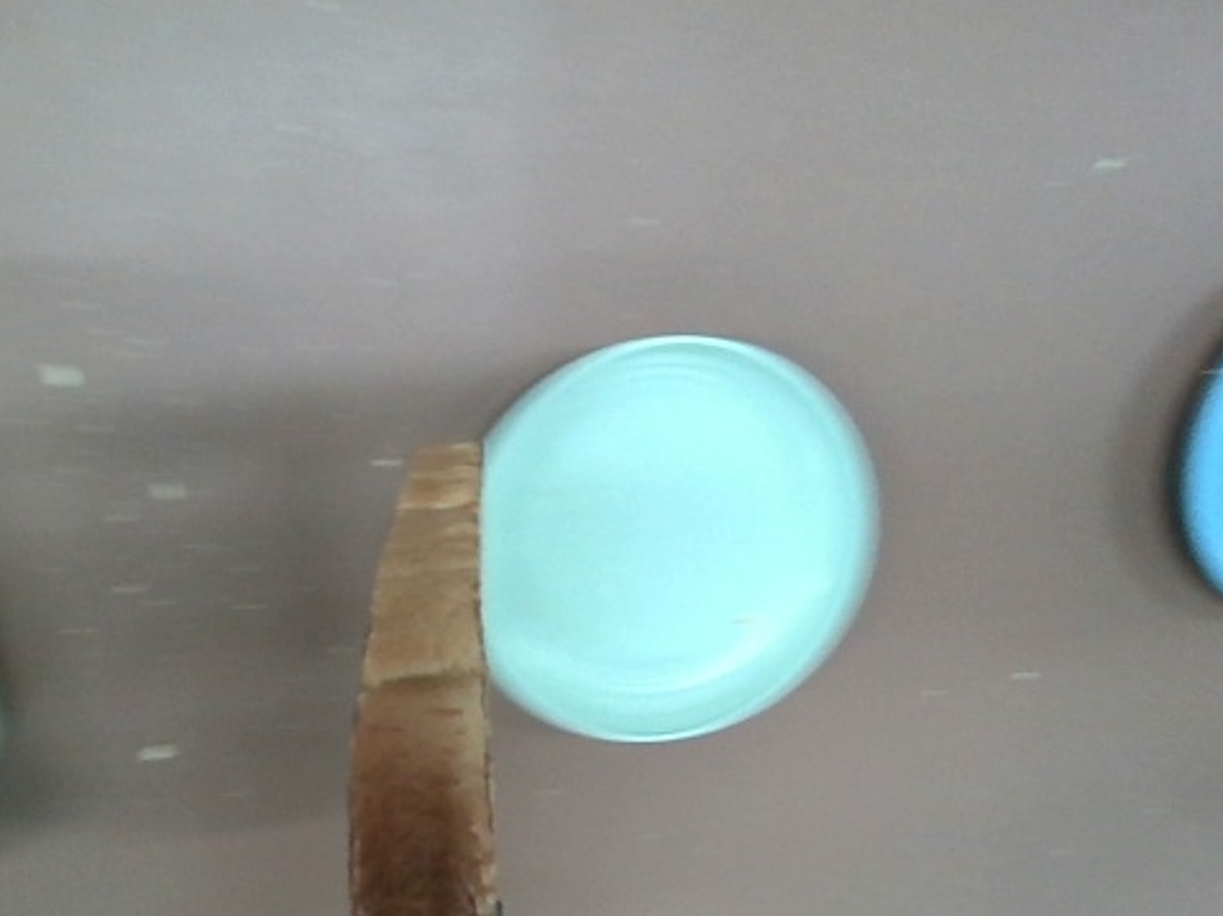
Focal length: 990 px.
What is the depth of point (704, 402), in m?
0.462
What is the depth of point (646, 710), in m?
0.505
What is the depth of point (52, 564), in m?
0.455
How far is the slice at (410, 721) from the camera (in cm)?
13.2
